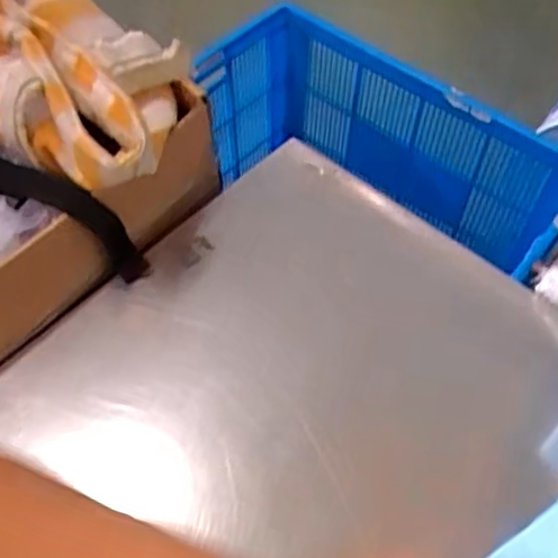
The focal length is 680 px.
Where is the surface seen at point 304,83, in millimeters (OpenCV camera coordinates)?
(60, -433, 1546)

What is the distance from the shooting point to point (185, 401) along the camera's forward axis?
64.5 centimetres

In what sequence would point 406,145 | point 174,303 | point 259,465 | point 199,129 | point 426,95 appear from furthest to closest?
point 406,145 → point 426,95 → point 199,129 → point 174,303 → point 259,465

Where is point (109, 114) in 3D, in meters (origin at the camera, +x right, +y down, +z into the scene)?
(-0.157, -0.153, 0.659)

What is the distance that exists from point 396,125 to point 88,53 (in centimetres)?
92.3

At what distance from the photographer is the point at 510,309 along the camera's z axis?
76.1 centimetres

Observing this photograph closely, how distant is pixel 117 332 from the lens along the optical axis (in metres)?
0.695

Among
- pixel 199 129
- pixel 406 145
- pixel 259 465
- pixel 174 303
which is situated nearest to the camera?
pixel 259 465

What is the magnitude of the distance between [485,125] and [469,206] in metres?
0.211

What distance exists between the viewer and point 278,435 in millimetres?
628

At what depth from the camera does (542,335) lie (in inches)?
29.59

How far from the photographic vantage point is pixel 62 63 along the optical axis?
2.204ft

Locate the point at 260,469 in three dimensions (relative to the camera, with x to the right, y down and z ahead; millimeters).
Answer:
(-16, 178, 624)

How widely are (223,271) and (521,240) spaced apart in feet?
3.158

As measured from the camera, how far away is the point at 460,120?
136.3 cm

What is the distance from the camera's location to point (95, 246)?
688mm

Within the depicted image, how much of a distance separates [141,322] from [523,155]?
91.8cm

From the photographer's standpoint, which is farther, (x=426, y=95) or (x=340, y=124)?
(x=340, y=124)

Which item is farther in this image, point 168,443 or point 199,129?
point 199,129

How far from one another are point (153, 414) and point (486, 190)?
101.1 cm

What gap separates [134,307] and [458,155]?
3.091 ft

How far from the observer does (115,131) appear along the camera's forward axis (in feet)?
2.162

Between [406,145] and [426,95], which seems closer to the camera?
[426,95]
